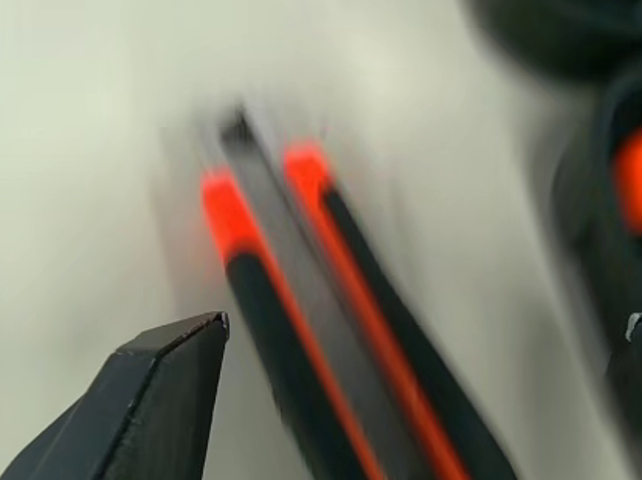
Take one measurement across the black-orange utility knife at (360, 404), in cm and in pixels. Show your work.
Actual size ~ 3.0 cm
Edge pixels: (295, 435), (444, 365)
Apparent size = sqrt((444 - 295)**2 + (435 - 365)**2) = 165 px
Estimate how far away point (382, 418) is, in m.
0.114
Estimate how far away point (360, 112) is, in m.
0.145
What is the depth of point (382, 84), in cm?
14.8
